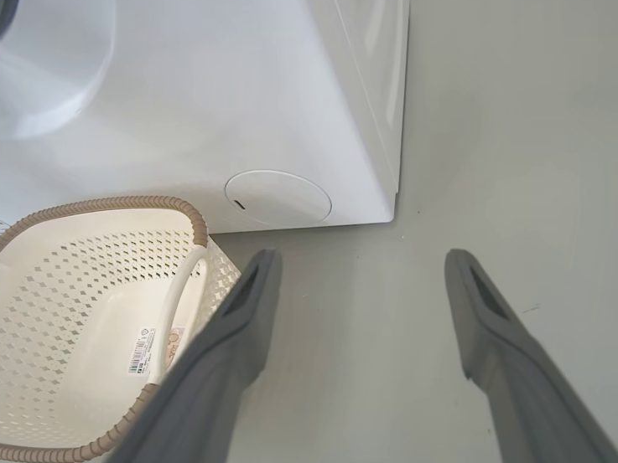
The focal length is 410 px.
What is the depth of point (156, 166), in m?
0.384
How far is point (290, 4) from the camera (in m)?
0.231
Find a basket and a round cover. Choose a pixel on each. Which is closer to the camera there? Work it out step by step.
Basket: pixel (65, 312), depth ≈ 47.7 cm
Round cover: pixel (276, 197), depth ≈ 41.6 cm
Comparison: 41.6 < 47.7
Closer: round cover
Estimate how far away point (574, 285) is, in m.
0.358
